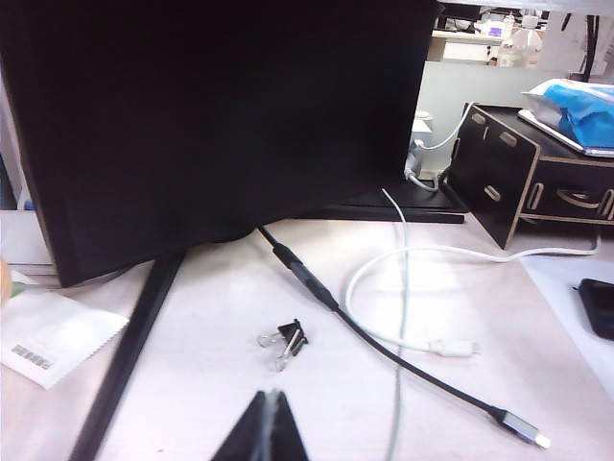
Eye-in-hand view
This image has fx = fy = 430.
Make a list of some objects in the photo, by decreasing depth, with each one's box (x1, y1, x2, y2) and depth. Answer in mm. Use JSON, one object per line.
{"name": "white power adapter", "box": [404, 119, 432, 178], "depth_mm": 582}
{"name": "black desk organizer", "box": [447, 105, 614, 249], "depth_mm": 488}
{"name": "blue wipes package", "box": [543, 84, 614, 148], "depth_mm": 444}
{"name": "white charging cable", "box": [344, 234, 601, 357], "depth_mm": 339}
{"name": "black binder clip", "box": [257, 319, 308, 372], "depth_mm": 317}
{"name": "white paper packet", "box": [1, 290, 128, 389], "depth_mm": 315}
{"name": "black computer monitor", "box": [0, 0, 437, 285], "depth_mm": 292}

